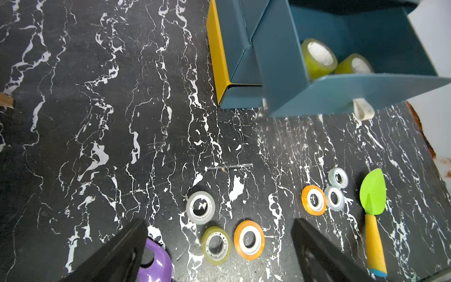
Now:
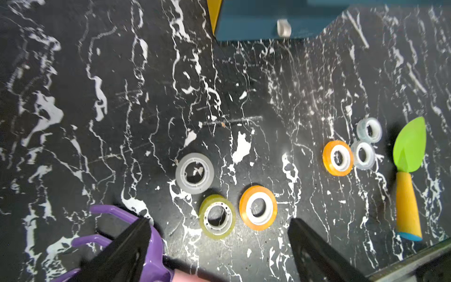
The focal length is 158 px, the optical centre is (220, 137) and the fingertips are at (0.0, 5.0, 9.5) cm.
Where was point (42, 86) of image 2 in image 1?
[97, 138]
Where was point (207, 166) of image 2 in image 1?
[209, 201]
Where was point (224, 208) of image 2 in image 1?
[222, 238]
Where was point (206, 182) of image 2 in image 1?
[209, 215]
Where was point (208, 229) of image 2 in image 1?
[209, 255]
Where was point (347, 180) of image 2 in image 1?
[322, 219]
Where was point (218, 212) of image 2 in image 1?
[217, 242]
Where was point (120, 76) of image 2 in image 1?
[151, 131]
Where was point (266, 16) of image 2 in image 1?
[255, 95]
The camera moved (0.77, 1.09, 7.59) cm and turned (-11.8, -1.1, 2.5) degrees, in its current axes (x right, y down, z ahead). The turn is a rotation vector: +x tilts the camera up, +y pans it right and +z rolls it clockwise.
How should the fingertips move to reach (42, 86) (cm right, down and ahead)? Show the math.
Match in image 1: (97, 138)
Lens distortion: small
Corrected for the turn = (97, 138) rotated by (11.8, 1.1, -2.5) degrees = (99, 111)
Shift in x = 99 - 42 = 57 px
Pixels from centre = 99 - 220 = -121 px
Depth = (focal length · move right - pixels from centre · move ahead) / shift = (158 · 0.77 - (-121) · 7.59) / 57 = (121.66 - (-918.39)) / 57 = 1040.05 / 57 = 18.2 cm
Right of the camera ≈ -20.6 cm
Down from the camera ≈ -5.5 cm
From the fingertips = (right, down, depth) - fingertips = (-20.6, -5.5, 18.2) - (0.0, 5.0, 9.5) = (-20.6, -10.5, 8.7) cm
Is that point where the fingertips would close? no
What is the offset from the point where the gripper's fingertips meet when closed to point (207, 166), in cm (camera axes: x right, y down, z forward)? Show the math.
Match in image 1: (209, 201)
Lens distortion: small
Corrected for the turn = (209, 201) rotated by (11.8, 1.1, -2.5) degrees = (215, 166)
Shift in x = 215 - 207 = 8 px, too small to triangulate
Depth by eye ≈ 19.4 cm
Right of the camera ≈ -1.7 cm
Down from the camera ≈ 3.3 cm
From the fingertips = (right, down, depth) - fingertips = (-1.7, 3.3, 19.4) - (0.0, 5.0, 9.5) = (-1.7, -1.7, 9.9) cm
Is that point where the fingertips would close? no
